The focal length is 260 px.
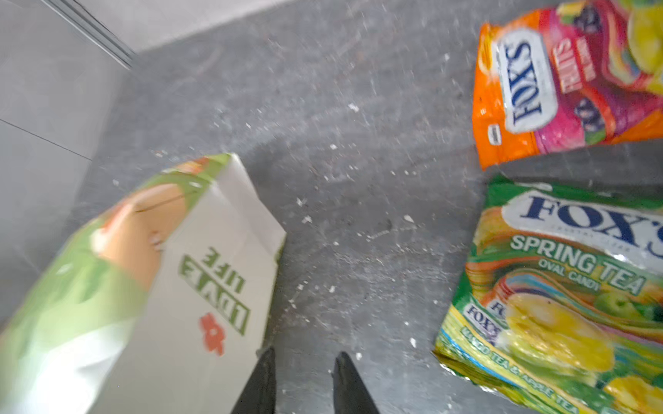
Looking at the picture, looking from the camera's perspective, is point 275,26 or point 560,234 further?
point 275,26

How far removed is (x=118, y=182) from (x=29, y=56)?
0.353 meters

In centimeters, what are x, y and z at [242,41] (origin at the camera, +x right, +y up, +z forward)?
(-16.4, 27.9, 46.0)

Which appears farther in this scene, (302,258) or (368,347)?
(302,258)

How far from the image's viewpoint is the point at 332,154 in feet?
1.049

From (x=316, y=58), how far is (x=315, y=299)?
31.1 centimetres

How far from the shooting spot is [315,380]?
0.808 ft

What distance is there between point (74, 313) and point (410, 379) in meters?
0.241

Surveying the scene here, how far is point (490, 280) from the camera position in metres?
0.201

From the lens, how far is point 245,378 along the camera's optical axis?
18.3 cm

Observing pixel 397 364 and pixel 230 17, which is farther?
pixel 230 17

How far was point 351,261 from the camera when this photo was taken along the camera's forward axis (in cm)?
27.1

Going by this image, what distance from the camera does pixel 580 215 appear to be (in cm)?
19.1

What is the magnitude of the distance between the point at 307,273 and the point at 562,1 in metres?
0.357

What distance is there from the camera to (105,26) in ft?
1.977

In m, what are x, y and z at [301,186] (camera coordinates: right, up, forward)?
(-0.041, 0.023, 0.321)

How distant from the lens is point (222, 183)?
218 mm
